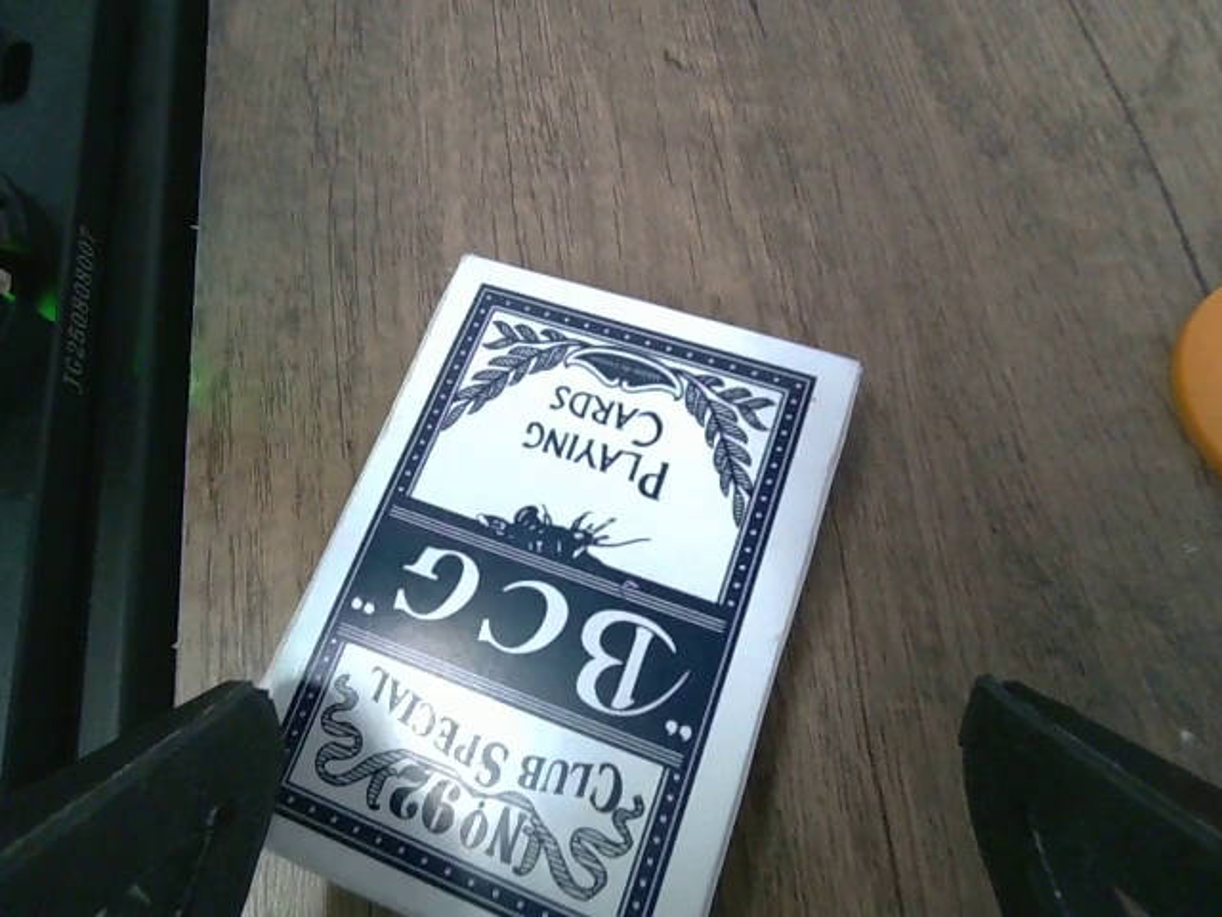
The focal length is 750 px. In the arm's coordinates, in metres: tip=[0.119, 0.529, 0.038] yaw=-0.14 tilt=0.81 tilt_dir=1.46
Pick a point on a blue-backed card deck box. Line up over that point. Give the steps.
Blue-backed card deck box: pixel (520, 682)
Where the gripper would land: (620, 728)
Error right in the picture ≈ -0.013 m
Error up in the picture ≈ 0.005 m
Picture right, in the arm's axes = (cos(yaw), sin(yaw)) = (cos(-0.14), sin(-0.14)) = (0.990, -0.140)
Picture up, in the arm's axes = (-sin(yaw), cos(yaw)) = (0.140, 0.990)
Move = error right × picture right + error up × picture up = -0.013 × (0.990, -0.140) + 0.005 × (0.140, 0.990) = (-0.012, 0.007) m
Target = tip + move = (0.119, 0.529) + (-0.012, 0.007) = (0.107, 0.536) m
Length of the move = √((-0.012)² + 0.007²) = 0.014 m
Lined up to begin with (within 0.02 m)? 0.014 < 0.02, so yes
